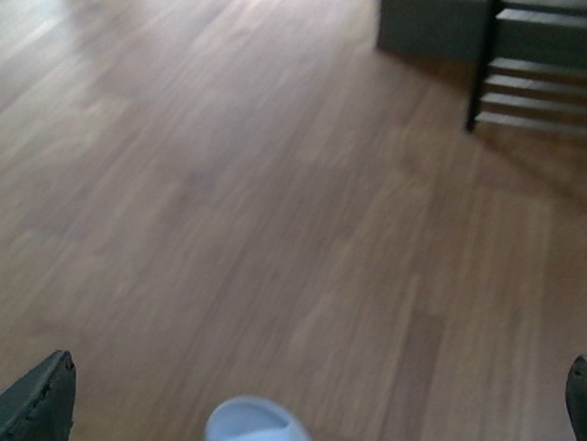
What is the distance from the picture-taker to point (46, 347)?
67.0 cm

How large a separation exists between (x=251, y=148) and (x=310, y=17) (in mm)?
496

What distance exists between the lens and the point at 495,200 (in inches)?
33.17

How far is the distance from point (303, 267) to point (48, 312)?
1.044 feet

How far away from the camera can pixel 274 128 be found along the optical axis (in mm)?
984

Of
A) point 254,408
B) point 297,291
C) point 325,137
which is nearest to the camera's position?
point 254,408

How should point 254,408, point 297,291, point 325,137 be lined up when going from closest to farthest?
point 254,408 < point 297,291 < point 325,137

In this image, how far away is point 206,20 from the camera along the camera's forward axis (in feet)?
4.24

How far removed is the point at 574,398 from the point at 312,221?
0.72 metres

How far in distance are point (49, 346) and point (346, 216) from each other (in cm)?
41.4

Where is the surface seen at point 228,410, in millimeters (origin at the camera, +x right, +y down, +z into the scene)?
(-65, 191, 588)

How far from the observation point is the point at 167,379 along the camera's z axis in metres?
0.64

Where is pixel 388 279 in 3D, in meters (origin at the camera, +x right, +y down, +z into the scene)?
(0.117, 0.073, 0.738)

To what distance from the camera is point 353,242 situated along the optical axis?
2.581ft

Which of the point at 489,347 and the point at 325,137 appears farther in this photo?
the point at 325,137

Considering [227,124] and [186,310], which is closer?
[186,310]

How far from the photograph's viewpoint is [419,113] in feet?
3.32

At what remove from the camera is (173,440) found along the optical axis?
23.16 inches

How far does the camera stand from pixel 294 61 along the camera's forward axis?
115.4cm

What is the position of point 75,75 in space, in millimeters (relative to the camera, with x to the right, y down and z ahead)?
(-419, -279, 1130)

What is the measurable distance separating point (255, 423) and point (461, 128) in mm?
615

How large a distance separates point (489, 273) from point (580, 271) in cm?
11.1
